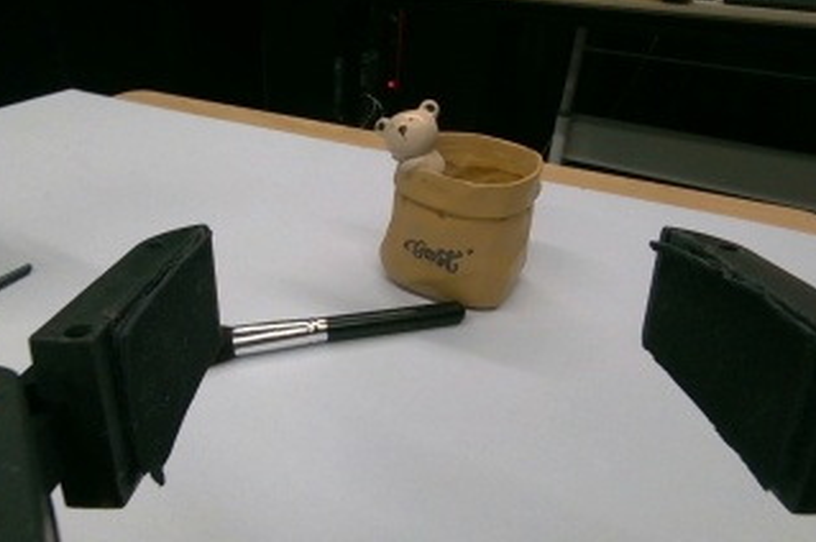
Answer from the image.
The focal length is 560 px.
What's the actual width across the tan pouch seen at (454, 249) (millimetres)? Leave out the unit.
71
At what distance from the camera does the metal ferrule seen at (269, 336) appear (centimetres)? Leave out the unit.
26.9
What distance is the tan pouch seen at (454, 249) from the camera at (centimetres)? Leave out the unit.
28.7
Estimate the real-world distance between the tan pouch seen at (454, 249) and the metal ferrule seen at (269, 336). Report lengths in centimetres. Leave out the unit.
10.2
